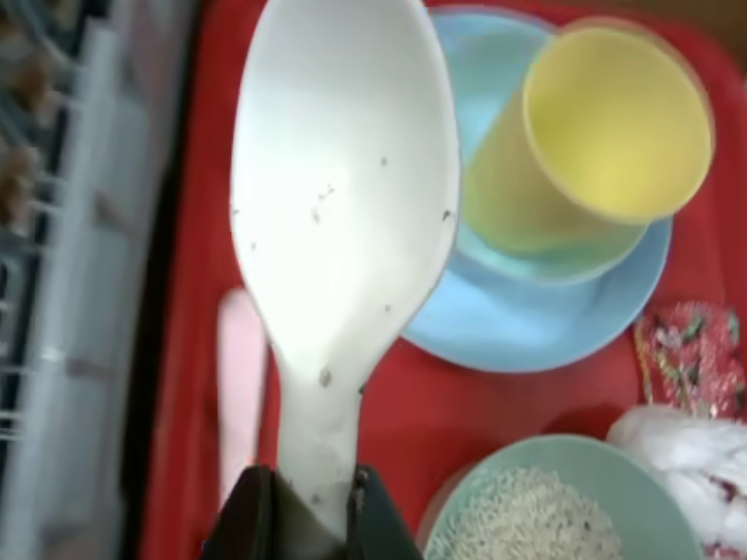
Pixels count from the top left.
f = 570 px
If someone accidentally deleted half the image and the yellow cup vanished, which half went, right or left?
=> right
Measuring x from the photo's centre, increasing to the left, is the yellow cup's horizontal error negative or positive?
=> negative
